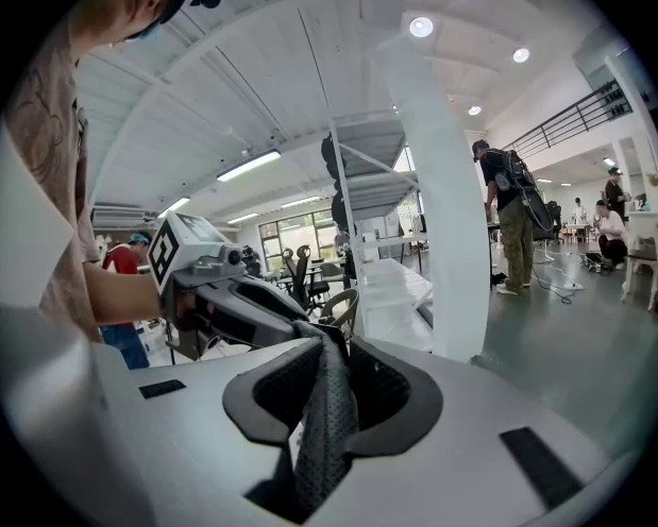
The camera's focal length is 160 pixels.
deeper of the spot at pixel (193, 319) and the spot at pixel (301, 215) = The spot at pixel (301, 215).
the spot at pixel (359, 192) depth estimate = 3.9 ft.
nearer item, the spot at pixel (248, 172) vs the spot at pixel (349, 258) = The spot at pixel (349, 258).
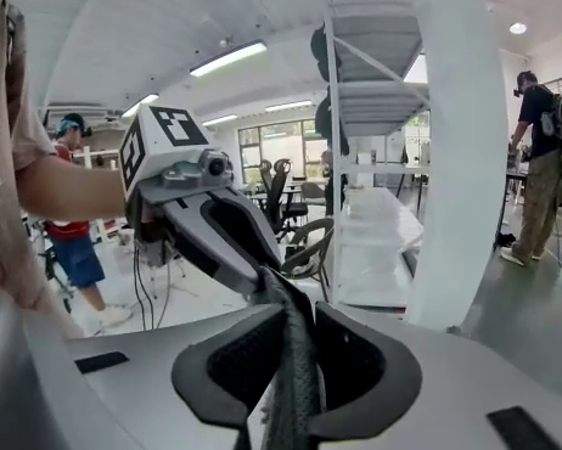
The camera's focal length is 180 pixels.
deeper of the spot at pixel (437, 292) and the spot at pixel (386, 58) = The spot at pixel (386, 58).
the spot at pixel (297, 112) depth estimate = 14.7 ft.
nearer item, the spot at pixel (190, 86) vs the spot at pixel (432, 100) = The spot at pixel (432, 100).
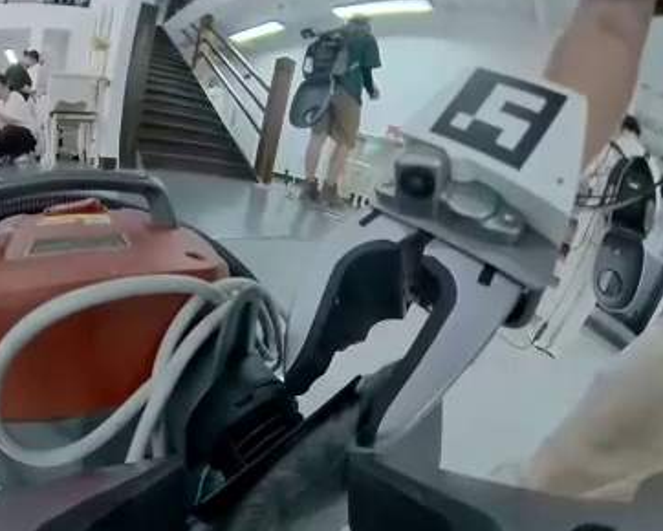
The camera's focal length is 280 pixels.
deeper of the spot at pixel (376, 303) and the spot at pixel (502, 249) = The spot at pixel (376, 303).
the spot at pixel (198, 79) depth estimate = 11.0 ft.
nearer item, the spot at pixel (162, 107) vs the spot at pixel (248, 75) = The spot at pixel (162, 107).
